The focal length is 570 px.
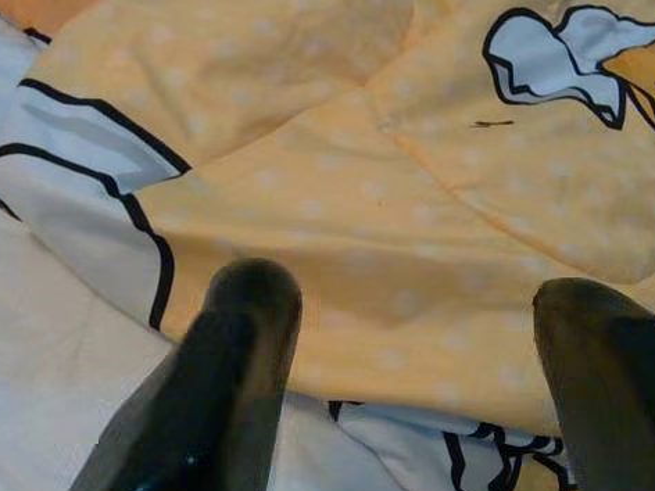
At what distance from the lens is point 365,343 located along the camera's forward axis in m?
0.244

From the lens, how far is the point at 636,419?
66 mm

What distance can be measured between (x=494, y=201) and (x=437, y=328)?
0.073 m

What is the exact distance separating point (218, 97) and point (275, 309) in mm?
226

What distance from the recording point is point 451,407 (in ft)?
0.775

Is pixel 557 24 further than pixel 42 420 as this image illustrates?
Yes

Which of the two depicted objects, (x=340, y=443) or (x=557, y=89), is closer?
(x=340, y=443)

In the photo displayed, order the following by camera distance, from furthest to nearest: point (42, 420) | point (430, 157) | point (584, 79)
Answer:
point (584, 79) > point (430, 157) > point (42, 420)

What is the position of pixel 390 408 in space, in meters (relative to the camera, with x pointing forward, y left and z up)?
(0.247, -0.028, -0.072)

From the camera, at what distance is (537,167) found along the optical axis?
30.5cm

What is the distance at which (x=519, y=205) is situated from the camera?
0.283m

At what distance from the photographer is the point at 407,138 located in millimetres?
297

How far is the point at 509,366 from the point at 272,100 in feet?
0.597

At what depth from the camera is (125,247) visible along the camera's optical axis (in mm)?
242

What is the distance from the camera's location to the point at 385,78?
32.2cm

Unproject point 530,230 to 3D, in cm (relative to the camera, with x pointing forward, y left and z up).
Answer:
(27.4, -10.1, 0.7)

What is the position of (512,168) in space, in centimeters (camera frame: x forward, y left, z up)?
(29.7, -10.0, 4.1)

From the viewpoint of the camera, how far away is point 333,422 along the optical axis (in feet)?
0.843

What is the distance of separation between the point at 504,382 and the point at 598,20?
330mm

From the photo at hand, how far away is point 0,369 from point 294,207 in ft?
0.476

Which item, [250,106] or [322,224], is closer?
[322,224]

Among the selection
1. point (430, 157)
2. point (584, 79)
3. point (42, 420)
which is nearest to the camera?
point (42, 420)

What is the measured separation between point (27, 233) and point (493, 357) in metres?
0.244
